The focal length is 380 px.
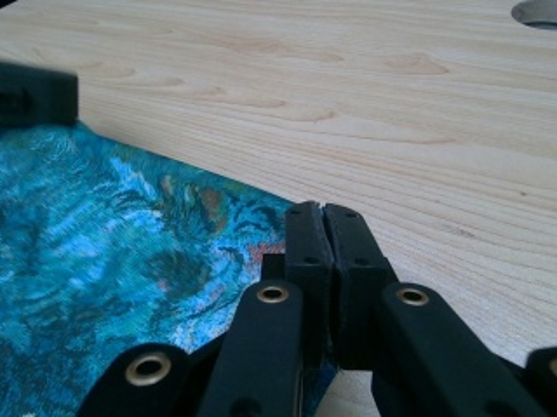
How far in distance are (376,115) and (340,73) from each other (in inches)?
1.98

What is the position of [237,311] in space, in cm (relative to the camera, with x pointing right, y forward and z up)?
(-0.7, 6.4, -1.8)

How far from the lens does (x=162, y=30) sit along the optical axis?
0.334 meters

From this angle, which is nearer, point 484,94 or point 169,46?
point 484,94

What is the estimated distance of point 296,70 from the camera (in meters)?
0.254

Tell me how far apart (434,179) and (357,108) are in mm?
67

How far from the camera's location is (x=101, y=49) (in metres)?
0.327

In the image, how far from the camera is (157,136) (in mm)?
230

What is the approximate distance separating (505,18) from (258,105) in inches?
7.19

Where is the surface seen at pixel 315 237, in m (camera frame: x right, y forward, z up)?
(0.009, 0.088, -0.007)

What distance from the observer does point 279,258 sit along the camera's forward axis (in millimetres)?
89

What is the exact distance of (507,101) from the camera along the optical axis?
19.9 centimetres

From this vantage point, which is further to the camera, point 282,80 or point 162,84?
point 162,84

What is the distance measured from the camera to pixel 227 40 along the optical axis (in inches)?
11.82

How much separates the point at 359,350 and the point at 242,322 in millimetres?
29

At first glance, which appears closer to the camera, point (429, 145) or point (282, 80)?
point (429, 145)

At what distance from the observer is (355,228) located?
0.300ft

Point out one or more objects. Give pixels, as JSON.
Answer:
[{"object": "cloth", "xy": [75, 261]}]
